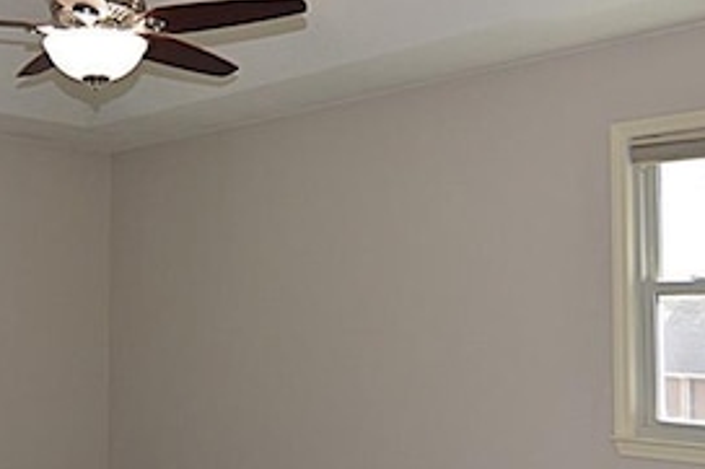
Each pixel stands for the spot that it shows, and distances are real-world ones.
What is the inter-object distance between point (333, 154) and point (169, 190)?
4.20ft

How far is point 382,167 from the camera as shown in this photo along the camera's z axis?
4.94m

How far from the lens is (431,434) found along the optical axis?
4.68 meters

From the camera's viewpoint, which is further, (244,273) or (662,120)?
(244,273)

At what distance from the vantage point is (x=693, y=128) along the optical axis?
4025mm

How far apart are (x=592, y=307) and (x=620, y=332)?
16 cm

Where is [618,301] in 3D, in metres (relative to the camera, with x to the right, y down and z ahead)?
(1.04, 0.28, 4.17)

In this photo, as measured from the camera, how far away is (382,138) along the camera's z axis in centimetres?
494

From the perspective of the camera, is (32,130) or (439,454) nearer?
(439,454)

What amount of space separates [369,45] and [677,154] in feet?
4.25

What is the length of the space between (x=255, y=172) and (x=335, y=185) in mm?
580

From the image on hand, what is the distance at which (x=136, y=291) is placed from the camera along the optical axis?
6.05 metres

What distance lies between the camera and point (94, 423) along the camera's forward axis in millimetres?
6073

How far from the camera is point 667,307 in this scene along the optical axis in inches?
163

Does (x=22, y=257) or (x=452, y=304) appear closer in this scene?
(x=452, y=304)

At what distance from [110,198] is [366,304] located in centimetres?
218

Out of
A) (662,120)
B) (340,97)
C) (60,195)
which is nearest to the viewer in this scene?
(662,120)

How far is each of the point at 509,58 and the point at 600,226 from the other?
2.74ft

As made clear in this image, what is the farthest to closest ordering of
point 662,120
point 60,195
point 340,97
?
point 60,195
point 340,97
point 662,120

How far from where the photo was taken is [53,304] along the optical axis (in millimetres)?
5863

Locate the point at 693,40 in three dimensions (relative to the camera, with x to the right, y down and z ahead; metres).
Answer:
(1.28, -0.74, 4.08)

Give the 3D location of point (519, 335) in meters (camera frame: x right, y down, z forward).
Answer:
(0.71, 0.45, 4.44)

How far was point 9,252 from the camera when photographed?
5614mm
